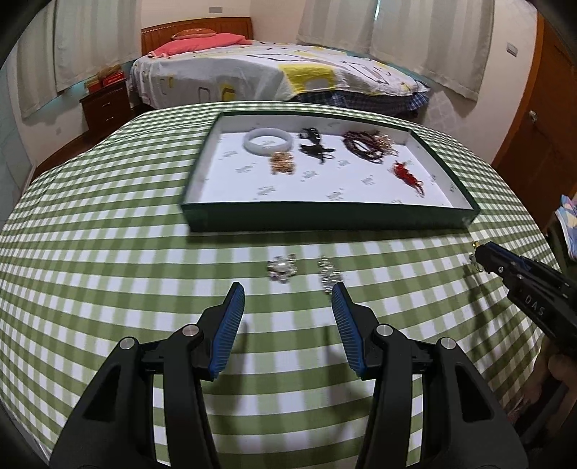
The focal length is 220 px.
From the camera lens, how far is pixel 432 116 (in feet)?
4.221

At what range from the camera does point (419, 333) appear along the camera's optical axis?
0.462ft

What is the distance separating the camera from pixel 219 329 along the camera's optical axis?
8.0 centimetres

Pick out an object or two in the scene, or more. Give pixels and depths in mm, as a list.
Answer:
- pearl brooch (282,268): 167 mm
- desk (108,224): 183 mm
- rhinestone pin (327,274): 170 mm
- shallow green tray (325,217): 185 mm

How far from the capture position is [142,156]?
10.51 inches

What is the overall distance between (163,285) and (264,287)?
81 millimetres

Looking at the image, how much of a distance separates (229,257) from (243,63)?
629 mm

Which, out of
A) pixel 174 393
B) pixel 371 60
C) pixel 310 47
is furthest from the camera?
pixel 310 47

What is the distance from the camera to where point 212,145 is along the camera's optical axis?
10.26 inches

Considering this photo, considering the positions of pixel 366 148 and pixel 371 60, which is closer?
pixel 366 148

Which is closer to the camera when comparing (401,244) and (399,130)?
(401,244)

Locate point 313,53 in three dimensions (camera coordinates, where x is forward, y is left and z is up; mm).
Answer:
(981, -141, 1050)

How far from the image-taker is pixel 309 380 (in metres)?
0.119

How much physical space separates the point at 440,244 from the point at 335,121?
0.787ft

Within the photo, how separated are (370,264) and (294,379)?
0.113m

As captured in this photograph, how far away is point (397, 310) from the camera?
0.154 metres

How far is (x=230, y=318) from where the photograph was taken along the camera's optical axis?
94mm

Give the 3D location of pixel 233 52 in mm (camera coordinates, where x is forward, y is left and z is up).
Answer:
(753, 257, 832)
